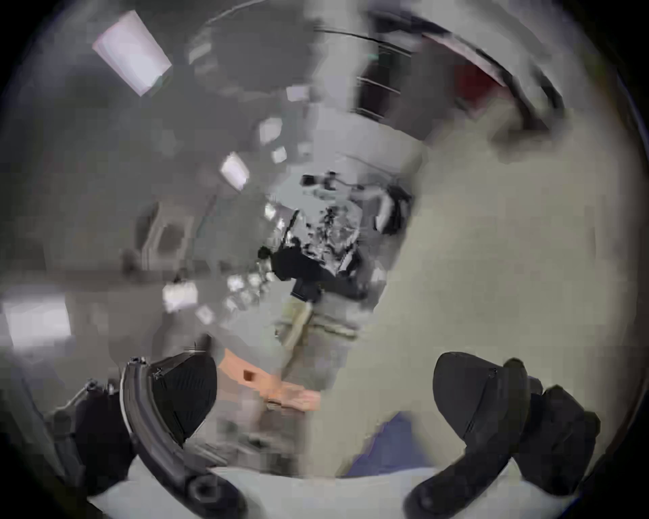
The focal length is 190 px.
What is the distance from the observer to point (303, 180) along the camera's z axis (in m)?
2.59

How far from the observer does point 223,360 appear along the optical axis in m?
6.27

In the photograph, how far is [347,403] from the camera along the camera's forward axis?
732 millimetres

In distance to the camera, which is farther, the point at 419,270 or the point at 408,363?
the point at 419,270

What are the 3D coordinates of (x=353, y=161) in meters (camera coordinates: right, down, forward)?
(0.537, -1.860, 3.289)

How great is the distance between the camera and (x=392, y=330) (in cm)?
76.5

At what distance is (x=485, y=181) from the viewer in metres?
0.47

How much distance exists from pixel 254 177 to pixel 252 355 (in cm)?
638.9

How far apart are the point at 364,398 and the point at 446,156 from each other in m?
1.23

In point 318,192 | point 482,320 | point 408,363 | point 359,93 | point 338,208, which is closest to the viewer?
point 482,320

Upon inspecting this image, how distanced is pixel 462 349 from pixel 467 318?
82 mm

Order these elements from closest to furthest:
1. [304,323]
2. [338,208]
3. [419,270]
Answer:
[419,270] < [304,323] < [338,208]

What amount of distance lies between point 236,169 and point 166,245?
235.5 centimetres

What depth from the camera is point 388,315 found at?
34.50 inches

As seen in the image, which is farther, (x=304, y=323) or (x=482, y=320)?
(x=304, y=323)

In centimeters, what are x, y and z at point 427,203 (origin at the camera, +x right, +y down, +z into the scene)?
(56.0, -30.8, 93.0)

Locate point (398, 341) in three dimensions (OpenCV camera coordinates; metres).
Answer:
(0.286, 0.315, 0.671)

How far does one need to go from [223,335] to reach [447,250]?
7629 mm

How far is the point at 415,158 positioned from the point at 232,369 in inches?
341.23

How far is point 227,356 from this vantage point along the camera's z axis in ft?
20.53

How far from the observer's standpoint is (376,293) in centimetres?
251.0

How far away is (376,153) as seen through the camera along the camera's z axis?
281.4cm

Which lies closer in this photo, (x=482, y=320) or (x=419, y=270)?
(x=482, y=320)
